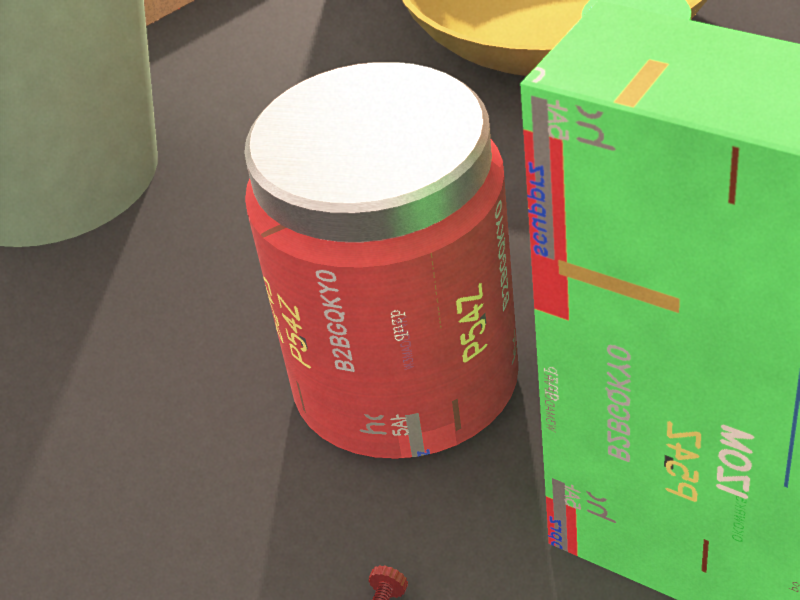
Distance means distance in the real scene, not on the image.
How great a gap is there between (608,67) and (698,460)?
113 millimetres

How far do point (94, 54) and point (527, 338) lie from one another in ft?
0.651

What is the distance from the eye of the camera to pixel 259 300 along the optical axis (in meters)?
0.518

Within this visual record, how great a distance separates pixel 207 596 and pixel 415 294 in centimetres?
11.9

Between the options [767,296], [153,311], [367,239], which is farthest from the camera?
[153,311]

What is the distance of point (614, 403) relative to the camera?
35.4 centimetres

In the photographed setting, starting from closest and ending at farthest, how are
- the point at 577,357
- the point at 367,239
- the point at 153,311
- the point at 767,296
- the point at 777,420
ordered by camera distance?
the point at 767,296
the point at 777,420
the point at 577,357
the point at 367,239
the point at 153,311

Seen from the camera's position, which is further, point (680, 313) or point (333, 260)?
point (333, 260)

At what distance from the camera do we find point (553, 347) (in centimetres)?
35.3

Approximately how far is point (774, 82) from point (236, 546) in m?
0.236

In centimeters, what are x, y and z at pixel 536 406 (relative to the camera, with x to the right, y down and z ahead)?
(4.8, 3.7, 46.1)

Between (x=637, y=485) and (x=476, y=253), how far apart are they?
0.084m

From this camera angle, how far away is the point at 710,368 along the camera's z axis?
324mm

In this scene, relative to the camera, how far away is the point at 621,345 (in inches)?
13.27

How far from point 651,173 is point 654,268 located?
0.028 m

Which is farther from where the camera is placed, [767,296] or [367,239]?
[367,239]

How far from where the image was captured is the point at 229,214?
560mm

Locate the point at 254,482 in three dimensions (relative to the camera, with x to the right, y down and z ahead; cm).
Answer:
(-5.0, 6.3, 45.1)

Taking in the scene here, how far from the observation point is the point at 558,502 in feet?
1.310

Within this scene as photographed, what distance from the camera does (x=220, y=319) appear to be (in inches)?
20.17

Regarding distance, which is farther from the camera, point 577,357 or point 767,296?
point 577,357

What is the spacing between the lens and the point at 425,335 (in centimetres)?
40.6

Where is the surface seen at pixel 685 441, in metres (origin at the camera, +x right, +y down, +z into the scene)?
(0.075, 0.037, 0.347)
